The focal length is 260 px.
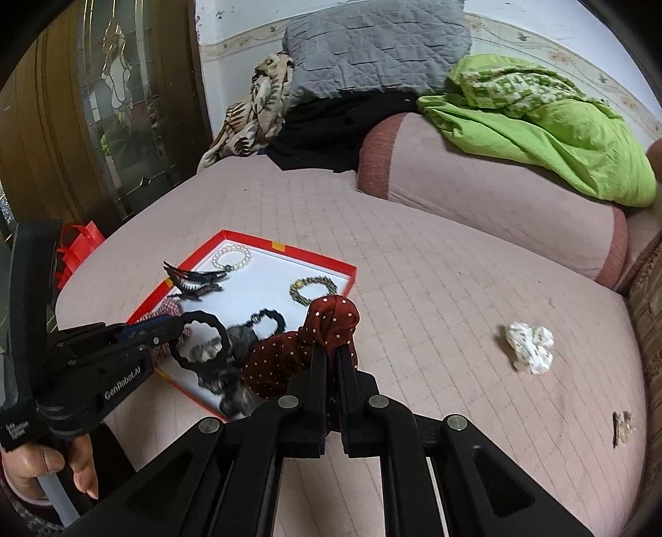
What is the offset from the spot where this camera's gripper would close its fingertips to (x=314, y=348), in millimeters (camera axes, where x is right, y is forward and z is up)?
(-7, -16, 7)

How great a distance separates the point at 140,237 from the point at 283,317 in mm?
466

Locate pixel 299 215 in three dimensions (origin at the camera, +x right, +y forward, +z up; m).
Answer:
(-0.056, 0.511, 0.142)

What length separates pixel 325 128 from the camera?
605 millimetres

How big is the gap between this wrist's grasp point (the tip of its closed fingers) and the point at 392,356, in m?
0.187

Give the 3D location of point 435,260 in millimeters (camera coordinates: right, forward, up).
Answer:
(188, 408, 41)

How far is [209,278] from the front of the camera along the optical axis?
0.343 meters

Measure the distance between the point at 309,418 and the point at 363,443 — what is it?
19 mm

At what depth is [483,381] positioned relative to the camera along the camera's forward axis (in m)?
0.257

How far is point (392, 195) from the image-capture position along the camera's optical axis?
577mm

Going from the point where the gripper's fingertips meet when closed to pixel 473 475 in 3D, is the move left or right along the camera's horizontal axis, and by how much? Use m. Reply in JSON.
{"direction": "right", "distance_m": 0.036}

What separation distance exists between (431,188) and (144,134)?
110.1cm

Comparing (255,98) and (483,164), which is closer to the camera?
(483,164)

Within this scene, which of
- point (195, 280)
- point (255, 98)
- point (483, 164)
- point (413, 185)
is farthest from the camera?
point (255, 98)

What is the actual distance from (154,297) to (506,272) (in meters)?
0.602

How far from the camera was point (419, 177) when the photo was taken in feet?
1.700

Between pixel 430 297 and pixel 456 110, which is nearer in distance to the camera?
pixel 430 297

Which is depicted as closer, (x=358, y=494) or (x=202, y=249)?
(x=358, y=494)

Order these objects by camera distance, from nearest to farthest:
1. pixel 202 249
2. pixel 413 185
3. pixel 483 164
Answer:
pixel 202 249
pixel 483 164
pixel 413 185

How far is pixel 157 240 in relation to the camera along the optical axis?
1.564ft

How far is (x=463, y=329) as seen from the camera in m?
0.311

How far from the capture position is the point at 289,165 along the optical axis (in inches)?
25.78

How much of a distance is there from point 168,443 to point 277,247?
0.326 metres

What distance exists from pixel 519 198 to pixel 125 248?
36.30 inches

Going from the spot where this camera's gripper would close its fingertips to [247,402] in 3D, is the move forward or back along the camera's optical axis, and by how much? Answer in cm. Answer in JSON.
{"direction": "forward", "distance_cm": 7.1}

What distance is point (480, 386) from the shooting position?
25.3 centimetres

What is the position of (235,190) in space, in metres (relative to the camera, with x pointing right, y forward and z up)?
(-0.239, 0.601, 0.245)
